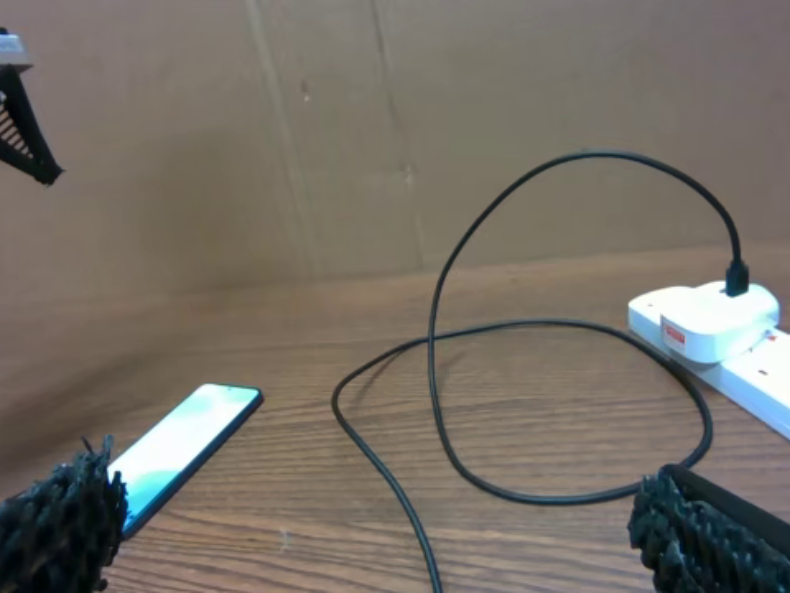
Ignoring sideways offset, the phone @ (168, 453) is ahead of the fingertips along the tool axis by 0.254m.
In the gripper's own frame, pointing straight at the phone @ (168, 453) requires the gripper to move down.
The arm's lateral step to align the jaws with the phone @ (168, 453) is 0.176m to the left.
